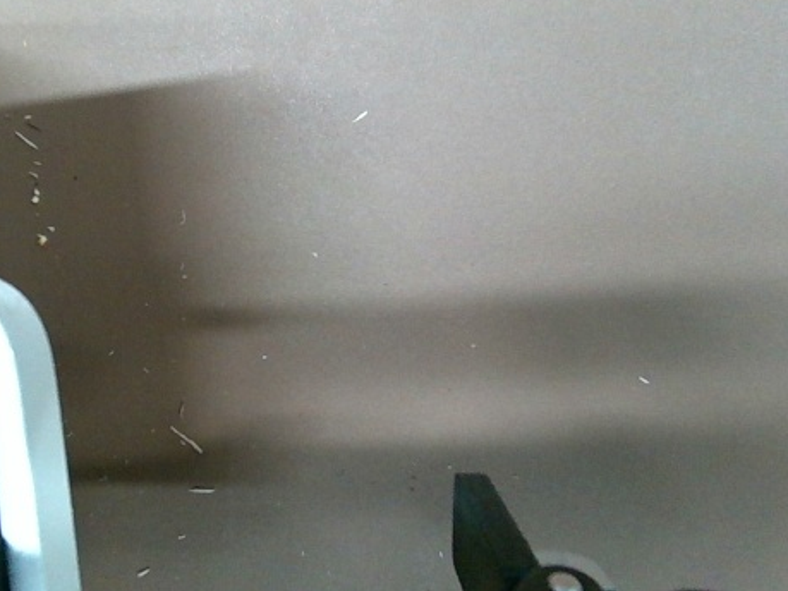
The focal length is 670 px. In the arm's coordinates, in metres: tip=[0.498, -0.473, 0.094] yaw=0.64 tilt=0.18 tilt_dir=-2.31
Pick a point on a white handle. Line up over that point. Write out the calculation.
White handle: pixel (0, 329)
Where the gripper would land: (321, 367)
Gap right in the image ≈ -0.034 m
Gap up in the image ≈ 0.054 m
Image right, in the arm's axes = (cos(yaw), sin(yaw)) = (cos(0.64), sin(0.64)) = (0.802, 0.597)
Image up, in the arm's axes = (-sin(yaw), cos(yaw)) = (-0.597, 0.802)
Move = gap right × image right + gap up × image up = -0.034 × (0.802, 0.597) + 0.054 × (-0.597, 0.802) = (-0.060, 0.023) m
New position = tip + move = (0.498, -0.473) + (-0.060, 0.023) = (0.438, -0.450) m
Length of the move = √((-0.060)² + 0.023²) = 0.064 m
Lined up already (within 0.02 m)? 0.064 ≥ 0.02, so no
